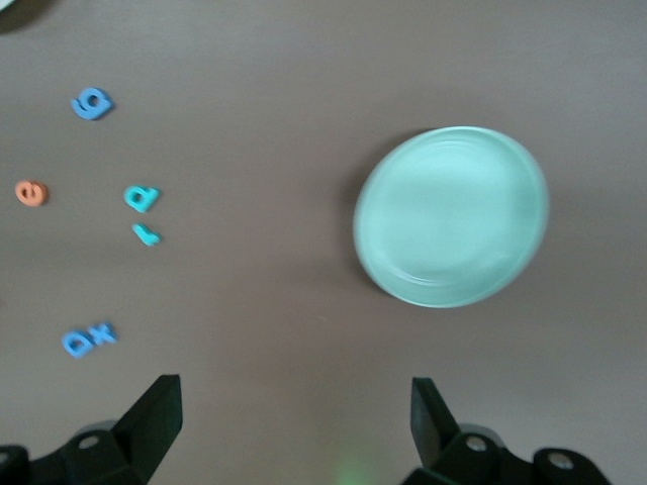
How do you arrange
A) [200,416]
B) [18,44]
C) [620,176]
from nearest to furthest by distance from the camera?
[18,44] → [620,176] → [200,416]

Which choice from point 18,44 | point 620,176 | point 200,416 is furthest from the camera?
point 200,416

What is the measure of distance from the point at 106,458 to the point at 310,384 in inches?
16.96

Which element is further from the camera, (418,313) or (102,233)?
(418,313)

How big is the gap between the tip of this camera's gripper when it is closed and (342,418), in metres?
0.409

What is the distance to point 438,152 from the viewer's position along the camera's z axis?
0.400 m

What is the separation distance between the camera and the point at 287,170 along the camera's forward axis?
1.344ft

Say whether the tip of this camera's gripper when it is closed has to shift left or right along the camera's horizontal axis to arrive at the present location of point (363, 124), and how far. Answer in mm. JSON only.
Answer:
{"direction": "right", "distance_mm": 49}

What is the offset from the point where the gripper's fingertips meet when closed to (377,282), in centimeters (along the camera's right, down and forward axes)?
(6.8, -1.7, 26.9)

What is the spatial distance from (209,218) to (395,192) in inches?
7.97

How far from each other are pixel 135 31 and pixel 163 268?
0.790 feet

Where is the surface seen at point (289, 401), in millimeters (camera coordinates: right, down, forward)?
(-48, 209, 518)

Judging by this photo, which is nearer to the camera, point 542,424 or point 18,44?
point 18,44

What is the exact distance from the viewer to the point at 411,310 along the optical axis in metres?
0.474

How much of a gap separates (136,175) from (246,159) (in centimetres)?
11.6

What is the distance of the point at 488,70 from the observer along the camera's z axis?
0.380 metres

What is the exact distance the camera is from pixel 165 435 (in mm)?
135

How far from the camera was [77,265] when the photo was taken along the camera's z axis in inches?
17.36

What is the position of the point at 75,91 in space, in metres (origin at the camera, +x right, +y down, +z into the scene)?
(-0.243, -0.148, 0.375)

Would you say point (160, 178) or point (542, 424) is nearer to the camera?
point (160, 178)

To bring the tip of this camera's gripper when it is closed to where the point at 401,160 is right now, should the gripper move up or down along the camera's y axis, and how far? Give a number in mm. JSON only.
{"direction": "up", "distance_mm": 145}

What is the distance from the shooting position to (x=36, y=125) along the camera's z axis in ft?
1.264

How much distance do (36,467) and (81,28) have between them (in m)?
0.392

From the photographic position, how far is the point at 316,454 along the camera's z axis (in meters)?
0.552

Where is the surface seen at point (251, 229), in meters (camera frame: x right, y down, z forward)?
(-0.083, -0.016, 0.432)

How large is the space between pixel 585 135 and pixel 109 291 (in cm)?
55.3

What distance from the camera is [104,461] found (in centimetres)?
9.7
